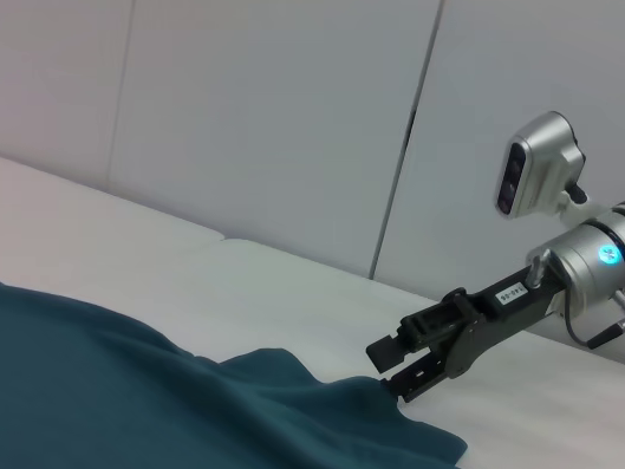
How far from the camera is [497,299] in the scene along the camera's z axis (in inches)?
19.70

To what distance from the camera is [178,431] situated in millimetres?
419

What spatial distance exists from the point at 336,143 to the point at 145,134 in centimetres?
26.0

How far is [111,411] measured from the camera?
1.402ft

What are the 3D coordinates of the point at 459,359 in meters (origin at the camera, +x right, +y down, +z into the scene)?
(0.103, 0.089, 0.508)

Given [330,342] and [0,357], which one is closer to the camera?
[0,357]

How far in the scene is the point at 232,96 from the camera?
89.0 centimetres

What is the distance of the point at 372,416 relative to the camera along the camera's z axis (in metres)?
0.494

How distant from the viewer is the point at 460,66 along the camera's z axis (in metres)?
0.794

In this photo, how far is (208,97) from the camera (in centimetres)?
90.1

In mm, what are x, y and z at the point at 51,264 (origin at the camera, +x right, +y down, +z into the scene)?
(-238, 27, 661)

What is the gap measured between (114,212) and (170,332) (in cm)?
35.2

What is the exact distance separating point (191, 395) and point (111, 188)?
0.573 m

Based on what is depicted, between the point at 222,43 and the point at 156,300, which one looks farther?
the point at 222,43

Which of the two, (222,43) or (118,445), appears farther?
(222,43)

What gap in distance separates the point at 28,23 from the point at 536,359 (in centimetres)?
76.8

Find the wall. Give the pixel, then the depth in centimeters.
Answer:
(278, 96), 86.9 centimeters

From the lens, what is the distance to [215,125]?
903 millimetres
